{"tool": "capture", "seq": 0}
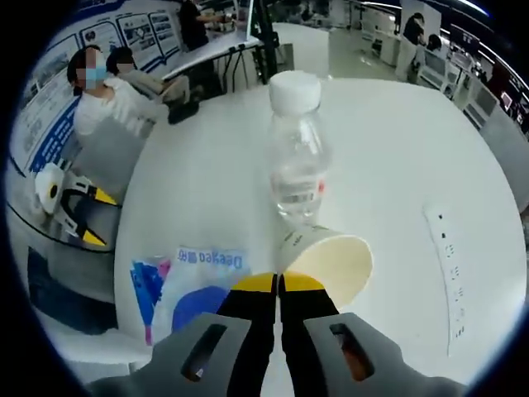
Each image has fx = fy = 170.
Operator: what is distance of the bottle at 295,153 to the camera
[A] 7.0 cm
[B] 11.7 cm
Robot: B
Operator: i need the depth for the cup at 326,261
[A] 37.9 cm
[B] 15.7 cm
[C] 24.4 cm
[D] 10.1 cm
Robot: D
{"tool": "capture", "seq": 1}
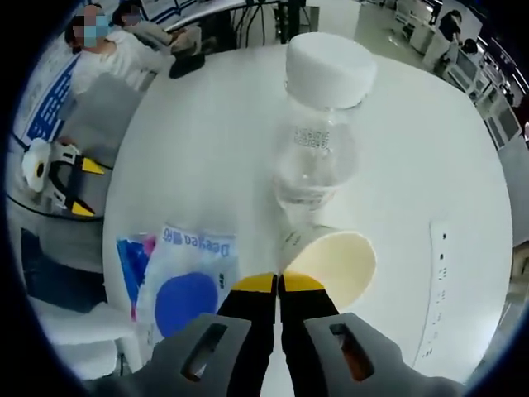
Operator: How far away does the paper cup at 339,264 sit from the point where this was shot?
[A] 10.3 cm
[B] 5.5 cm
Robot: A
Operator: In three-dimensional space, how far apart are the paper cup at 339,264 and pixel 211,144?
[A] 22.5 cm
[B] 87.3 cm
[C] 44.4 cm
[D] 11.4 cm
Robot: A
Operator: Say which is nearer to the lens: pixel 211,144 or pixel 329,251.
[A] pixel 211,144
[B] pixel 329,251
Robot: B
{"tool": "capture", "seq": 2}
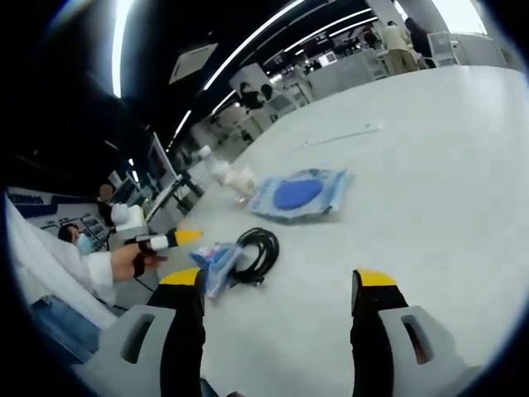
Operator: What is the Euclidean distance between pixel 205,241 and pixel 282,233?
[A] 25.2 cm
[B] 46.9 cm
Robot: A
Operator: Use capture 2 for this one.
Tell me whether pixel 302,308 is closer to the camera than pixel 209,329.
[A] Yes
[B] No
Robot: A
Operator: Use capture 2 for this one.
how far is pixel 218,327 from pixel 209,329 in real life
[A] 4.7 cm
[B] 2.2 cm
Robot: B
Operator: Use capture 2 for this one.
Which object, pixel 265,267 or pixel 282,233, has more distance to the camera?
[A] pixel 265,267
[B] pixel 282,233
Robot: B
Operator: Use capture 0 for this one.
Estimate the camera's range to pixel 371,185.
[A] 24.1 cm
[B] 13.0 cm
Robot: A
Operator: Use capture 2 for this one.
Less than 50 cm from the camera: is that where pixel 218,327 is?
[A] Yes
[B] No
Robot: A
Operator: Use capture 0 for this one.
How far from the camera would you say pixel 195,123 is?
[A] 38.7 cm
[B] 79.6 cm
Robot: A
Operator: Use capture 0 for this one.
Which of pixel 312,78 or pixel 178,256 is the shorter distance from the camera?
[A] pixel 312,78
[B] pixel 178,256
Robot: A
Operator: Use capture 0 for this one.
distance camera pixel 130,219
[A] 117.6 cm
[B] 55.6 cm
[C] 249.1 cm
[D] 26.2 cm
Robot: D
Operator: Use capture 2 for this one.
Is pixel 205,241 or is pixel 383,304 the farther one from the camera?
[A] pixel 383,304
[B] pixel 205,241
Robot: B
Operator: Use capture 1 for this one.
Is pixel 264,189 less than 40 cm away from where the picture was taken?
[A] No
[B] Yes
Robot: B
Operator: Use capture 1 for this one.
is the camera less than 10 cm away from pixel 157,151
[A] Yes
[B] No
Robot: B
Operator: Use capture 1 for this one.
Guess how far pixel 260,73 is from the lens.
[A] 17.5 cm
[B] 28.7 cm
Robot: B
